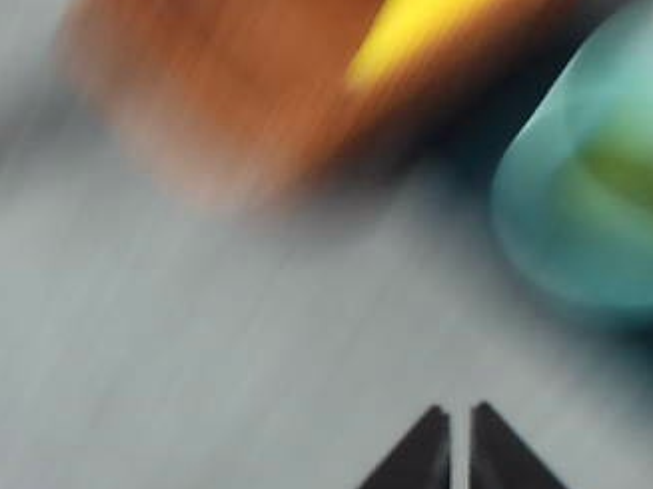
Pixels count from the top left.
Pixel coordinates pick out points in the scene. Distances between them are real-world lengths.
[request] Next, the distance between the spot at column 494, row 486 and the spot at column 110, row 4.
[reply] Approximately 45.7 cm.
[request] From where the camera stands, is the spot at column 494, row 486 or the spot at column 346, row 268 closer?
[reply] It looks like the spot at column 494, row 486 is nearer.
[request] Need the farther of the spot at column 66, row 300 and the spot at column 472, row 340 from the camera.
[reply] I'd go with the spot at column 66, row 300.
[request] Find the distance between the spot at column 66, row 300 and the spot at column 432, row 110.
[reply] Roughly 20.9 cm in a straight line.
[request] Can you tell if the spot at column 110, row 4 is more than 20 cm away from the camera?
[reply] yes
